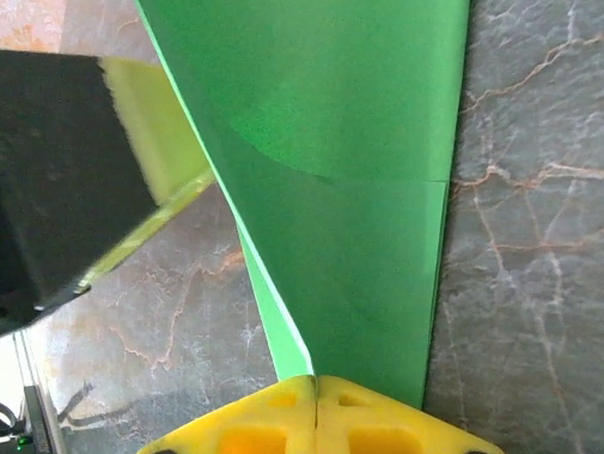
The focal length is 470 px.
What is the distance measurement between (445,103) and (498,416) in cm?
5.6

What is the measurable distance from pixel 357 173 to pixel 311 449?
5.5 cm

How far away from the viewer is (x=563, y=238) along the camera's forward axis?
0.224ft

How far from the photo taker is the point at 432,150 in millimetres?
89

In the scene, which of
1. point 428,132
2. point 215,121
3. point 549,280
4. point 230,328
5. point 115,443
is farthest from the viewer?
point 115,443

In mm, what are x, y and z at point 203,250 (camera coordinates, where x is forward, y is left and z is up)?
(172, 36, -9)

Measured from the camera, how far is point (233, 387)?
14.4 centimetres

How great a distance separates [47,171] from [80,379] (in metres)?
0.248

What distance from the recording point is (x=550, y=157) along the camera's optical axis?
0.233 ft

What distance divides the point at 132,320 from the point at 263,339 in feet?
0.404

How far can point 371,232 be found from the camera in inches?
3.76

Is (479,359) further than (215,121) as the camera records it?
No

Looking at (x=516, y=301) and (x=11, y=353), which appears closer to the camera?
(x=516, y=301)

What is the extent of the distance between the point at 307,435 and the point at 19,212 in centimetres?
8.0

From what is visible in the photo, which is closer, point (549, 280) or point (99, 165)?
point (549, 280)

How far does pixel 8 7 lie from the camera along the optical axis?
0.572 metres

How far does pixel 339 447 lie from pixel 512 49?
0.070 meters

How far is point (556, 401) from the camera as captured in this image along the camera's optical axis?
0.067 metres

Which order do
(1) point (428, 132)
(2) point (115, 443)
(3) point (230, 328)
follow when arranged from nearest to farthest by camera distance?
(1) point (428, 132)
(3) point (230, 328)
(2) point (115, 443)

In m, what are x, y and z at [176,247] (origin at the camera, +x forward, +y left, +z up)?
(0.194, 0.051, -0.008)

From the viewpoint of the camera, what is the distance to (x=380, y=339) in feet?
0.305

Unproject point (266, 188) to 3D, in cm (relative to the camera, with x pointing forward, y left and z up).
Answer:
(10.7, 0.8, 0.9)

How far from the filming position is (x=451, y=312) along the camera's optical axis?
83 mm
